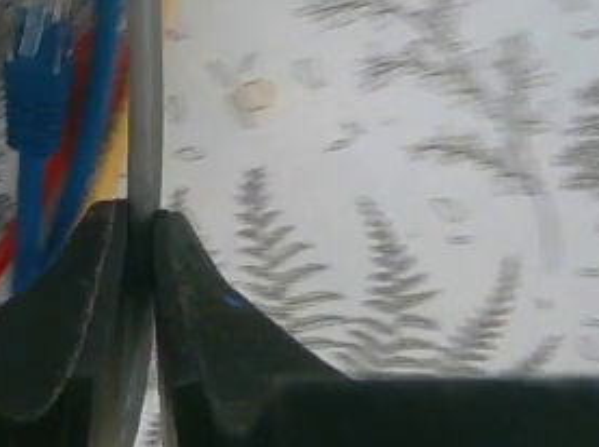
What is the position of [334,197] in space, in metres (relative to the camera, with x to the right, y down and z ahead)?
(0.008, -0.007, 0.220)

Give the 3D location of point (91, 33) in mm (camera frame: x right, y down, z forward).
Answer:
(-48, -44, 189)

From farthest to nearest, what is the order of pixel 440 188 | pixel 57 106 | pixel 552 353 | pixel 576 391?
pixel 552 353 > pixel 440 188 > pixel 57 106 > pixel 576 391

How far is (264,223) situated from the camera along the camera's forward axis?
0.722ft

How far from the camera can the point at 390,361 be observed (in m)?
0.244

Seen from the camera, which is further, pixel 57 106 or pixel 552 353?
pixel 552 353

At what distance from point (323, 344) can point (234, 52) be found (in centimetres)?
12.3

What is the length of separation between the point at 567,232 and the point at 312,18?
0.088m

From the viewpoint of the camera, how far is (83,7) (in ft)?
0.618

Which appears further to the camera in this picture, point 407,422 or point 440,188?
point 440,188

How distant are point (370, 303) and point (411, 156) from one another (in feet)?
0.139

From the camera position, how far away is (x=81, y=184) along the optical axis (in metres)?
0.194

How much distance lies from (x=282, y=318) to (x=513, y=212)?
143mm

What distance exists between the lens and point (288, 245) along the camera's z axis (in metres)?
0.224

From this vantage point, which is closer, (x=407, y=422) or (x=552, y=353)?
(x=407, y=422)

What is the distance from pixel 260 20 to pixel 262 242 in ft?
0.191

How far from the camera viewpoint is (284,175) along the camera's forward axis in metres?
0.215

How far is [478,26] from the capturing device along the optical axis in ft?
0.674

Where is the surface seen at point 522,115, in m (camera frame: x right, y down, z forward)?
(0.053, -0.027, 0.217)

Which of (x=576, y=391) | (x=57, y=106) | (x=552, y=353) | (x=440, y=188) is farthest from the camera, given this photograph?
(x=552, y=353)

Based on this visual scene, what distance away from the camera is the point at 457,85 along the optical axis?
0.211 metres

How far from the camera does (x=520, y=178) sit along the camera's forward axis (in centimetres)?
22.5

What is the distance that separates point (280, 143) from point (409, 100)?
3.3 centimetres
